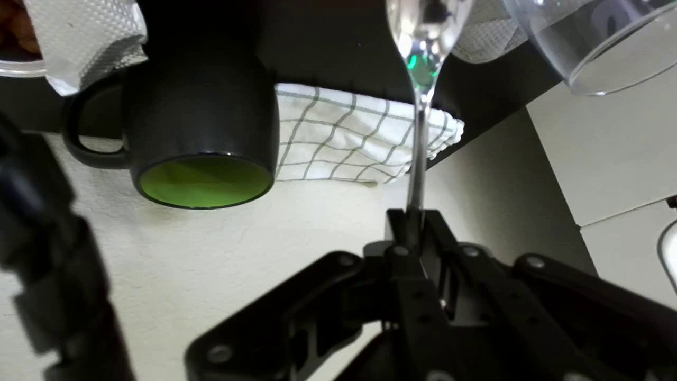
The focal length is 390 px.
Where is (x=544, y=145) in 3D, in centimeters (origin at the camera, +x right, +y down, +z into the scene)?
(28.6, -6.6, 54.8)

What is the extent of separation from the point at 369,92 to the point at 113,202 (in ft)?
0.859

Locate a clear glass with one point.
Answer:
(609, 45)

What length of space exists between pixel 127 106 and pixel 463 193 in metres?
0.528

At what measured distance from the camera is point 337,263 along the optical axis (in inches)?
4.65

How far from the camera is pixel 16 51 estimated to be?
20.5cm

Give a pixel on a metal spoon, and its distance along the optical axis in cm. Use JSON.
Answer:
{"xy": [422, 101], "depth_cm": 15.4}

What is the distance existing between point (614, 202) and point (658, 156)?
0.070 m

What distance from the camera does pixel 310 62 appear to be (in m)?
0.326

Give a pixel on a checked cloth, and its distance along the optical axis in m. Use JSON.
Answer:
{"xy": [341, 133], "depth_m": 0.410}

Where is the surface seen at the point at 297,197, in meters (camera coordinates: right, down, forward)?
(-0.054, 0.006, 0.475)

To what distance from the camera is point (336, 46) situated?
12.29 inches

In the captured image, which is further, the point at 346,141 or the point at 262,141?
the point at 346,141

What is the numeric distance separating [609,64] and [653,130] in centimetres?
31.5

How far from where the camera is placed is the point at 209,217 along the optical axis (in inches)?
15.90

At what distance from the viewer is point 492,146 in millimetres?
617

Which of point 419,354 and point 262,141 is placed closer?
point 419,354

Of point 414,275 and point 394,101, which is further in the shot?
point 394,101

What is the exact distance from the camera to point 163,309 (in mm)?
353

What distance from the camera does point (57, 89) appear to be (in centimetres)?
20.2
